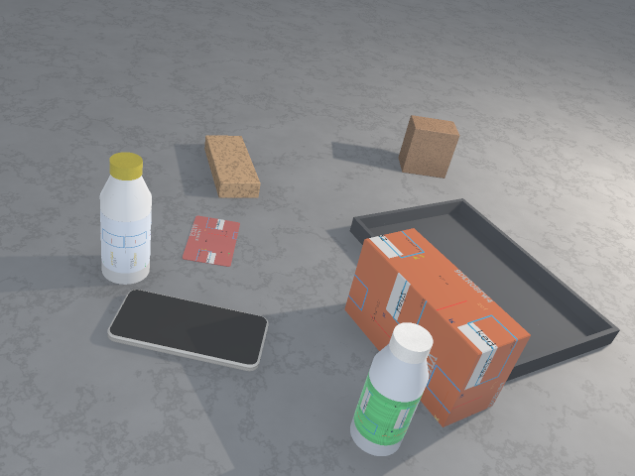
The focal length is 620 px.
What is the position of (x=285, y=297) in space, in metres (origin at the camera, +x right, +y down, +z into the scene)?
(-0.034, 0.062, 0.653)

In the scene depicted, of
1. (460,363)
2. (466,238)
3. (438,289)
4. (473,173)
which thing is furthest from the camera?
(473,173)

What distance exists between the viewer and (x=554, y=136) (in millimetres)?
1138

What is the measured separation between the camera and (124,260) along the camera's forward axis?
1.980 ft

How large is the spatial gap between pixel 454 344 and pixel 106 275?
1.139 ft

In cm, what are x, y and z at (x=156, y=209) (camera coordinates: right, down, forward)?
(-19.4, -3.4, 73.6)

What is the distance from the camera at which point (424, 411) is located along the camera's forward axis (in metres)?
0.56

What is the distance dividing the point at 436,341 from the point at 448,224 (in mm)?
313

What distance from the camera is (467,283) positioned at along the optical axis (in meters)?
0.57

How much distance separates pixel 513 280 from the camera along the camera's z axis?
749 millimetres

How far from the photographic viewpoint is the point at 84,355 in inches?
21.24

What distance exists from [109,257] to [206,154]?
29.2cm

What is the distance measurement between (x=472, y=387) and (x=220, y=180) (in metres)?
0.40

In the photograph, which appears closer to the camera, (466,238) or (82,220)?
(82,220)

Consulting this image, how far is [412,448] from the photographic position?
52.9 centimetres

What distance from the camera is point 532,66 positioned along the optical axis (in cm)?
145.1

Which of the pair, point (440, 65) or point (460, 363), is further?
point (440, 65)

